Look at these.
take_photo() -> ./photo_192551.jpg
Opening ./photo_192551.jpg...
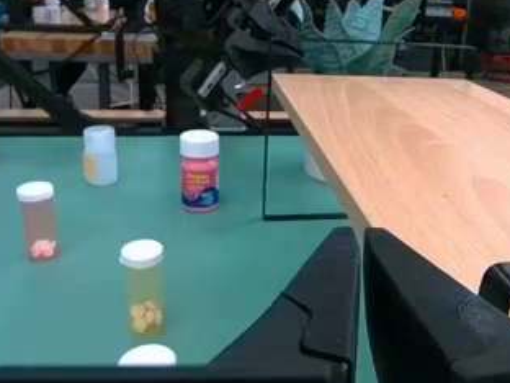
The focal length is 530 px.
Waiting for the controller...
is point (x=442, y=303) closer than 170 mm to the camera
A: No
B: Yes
B

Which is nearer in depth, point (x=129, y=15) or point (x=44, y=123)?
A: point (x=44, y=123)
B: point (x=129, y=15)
A

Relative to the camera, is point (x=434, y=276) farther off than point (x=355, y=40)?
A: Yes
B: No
B

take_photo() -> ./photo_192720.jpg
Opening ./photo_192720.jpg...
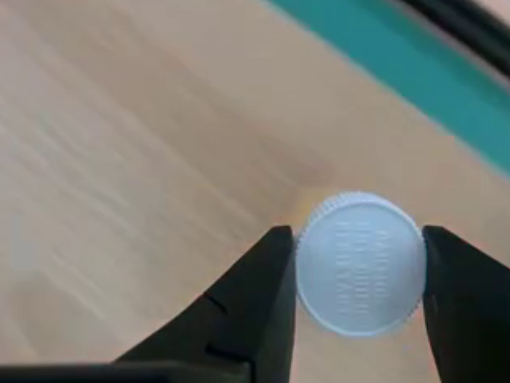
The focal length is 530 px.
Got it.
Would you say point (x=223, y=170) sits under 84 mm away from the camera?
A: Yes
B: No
B

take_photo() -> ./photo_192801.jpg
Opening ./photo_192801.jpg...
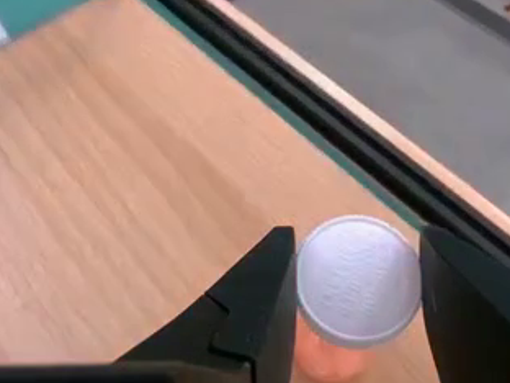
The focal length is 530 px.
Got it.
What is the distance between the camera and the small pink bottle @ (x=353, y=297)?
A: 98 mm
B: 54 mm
A

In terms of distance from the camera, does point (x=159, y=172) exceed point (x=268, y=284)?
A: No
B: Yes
B

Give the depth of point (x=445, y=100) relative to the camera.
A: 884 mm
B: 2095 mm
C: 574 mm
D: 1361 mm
D

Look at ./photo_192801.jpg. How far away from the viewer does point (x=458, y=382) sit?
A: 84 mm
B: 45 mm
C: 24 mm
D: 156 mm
A

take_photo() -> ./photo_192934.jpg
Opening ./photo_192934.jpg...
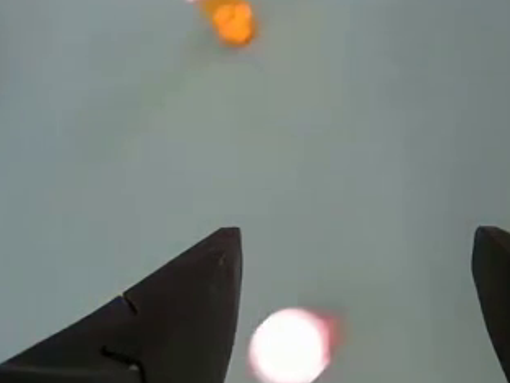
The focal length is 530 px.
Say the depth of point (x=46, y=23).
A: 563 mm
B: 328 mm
B

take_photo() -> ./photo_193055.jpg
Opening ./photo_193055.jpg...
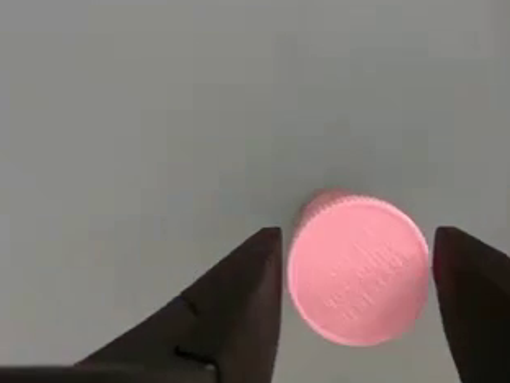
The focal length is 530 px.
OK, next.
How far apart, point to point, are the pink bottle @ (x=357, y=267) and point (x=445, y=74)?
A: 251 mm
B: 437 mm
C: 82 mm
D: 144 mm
C

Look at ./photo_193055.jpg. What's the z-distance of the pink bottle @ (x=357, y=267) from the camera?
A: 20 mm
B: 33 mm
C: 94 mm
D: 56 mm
C

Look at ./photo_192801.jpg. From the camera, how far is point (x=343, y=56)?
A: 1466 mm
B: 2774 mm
A

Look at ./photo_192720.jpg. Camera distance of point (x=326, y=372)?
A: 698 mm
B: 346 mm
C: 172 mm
C

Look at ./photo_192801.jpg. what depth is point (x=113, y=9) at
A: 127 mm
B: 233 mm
B

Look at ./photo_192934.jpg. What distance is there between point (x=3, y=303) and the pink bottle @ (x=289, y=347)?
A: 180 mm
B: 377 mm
A

